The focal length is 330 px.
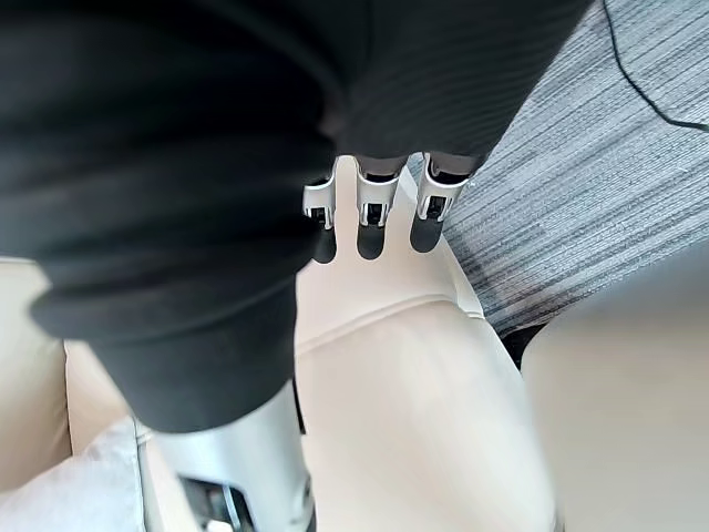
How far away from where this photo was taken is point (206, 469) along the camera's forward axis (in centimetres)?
6.6

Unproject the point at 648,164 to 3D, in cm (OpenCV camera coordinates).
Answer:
(52.3, -20.0, 57.5)

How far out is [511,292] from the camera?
700mm

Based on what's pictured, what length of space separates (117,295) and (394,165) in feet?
0.32

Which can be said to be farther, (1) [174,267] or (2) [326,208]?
(2) [326,208]

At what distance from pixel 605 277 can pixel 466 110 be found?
2.370 feet

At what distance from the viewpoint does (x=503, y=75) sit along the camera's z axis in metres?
0.07

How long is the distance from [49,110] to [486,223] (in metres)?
0.75

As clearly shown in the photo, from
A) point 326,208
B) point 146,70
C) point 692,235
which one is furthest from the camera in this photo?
point 692,235

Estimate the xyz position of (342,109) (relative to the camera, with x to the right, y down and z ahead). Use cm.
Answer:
(-0.1, -3.3, 6.5)

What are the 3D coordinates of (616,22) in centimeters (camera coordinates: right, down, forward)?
(45.8, -43.6, 55.5)

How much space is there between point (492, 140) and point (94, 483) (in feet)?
1.73

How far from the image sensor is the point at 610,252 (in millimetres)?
621

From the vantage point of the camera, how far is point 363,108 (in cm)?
6.8

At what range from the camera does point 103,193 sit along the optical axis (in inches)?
1.73

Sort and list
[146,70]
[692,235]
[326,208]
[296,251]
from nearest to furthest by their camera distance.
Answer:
[146,70]
[296,251]
[326,208]
[692,235]

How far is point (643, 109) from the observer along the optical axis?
56.1 centimetres

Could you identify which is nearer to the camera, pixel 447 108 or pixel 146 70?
pixel 146 70

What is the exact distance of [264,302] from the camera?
6.1 cm

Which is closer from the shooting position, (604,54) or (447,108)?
(447,108)

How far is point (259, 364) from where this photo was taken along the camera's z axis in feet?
0.21

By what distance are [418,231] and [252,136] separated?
0.443 feet

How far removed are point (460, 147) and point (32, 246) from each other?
9.0 centimetres
